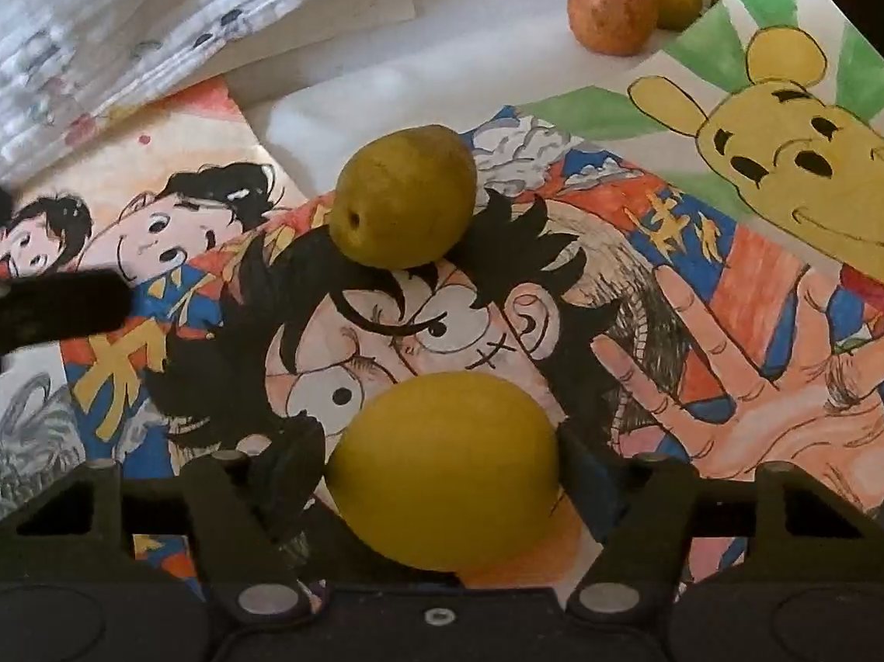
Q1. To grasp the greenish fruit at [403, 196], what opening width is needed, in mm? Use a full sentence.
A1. The physical width of the greenish fruit at [403, 196] comes out to 58 mm.

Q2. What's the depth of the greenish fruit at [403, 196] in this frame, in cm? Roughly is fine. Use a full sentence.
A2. In camera coordinates, the greenish fruit at [403, 196] has a depth of 21 cm.

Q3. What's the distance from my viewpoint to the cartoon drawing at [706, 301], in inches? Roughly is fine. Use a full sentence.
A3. Measured from the camera, the cartoon drawing at [706, 301] is 8 in away.

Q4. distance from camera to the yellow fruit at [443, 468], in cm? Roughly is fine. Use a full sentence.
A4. The yellow fruit at [443, 468] appears at a camera distance of 12 cm.

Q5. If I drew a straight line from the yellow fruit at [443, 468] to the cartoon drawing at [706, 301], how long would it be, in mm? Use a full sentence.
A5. A string stretched from the yellow fruit at [443, 468] to the cartoon drawing at [706, 301] would measure 131 mm.

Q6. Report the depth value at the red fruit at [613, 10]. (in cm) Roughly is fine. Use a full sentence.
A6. In camera coordinates, the red fruit at [613, 10] has a depth of 34 cm.

